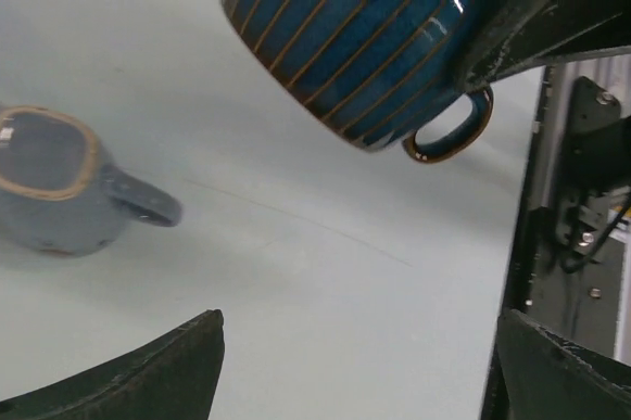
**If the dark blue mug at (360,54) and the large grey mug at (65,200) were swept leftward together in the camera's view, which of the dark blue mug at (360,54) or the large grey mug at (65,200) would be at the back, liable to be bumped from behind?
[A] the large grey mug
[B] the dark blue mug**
[B]

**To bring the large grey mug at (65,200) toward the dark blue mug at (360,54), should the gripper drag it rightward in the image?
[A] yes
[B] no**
[A]

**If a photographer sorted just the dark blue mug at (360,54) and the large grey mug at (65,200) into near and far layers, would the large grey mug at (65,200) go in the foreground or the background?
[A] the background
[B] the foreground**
[A]

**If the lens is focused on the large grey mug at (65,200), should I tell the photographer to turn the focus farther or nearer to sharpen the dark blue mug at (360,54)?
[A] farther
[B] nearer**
[B]

